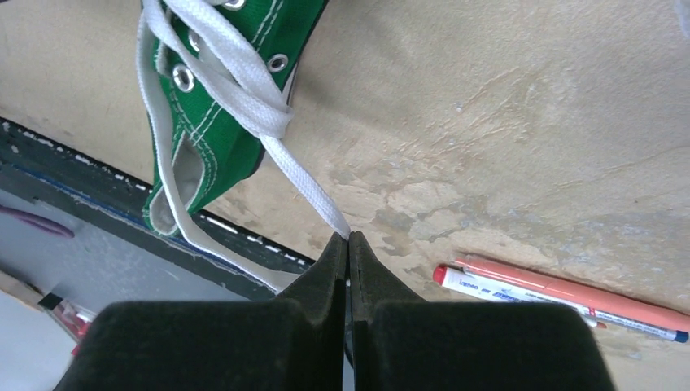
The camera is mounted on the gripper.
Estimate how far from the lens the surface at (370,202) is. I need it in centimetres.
22.5cm
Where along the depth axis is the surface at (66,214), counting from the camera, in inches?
15.2in
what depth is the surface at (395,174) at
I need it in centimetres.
20.2cm
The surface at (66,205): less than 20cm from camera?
No
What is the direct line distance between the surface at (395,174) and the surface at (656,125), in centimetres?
11.6cm
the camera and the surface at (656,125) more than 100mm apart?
Yes
